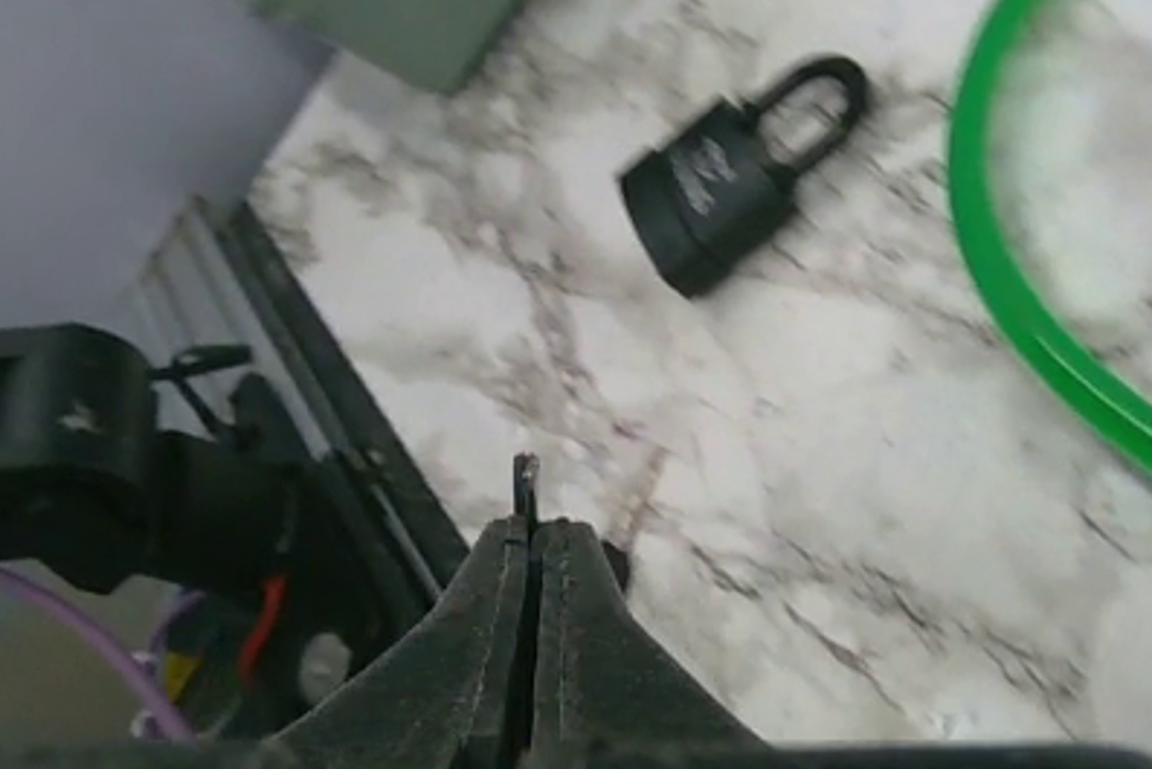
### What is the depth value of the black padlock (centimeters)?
37.0 cm

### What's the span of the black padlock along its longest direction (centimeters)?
8.7 cm

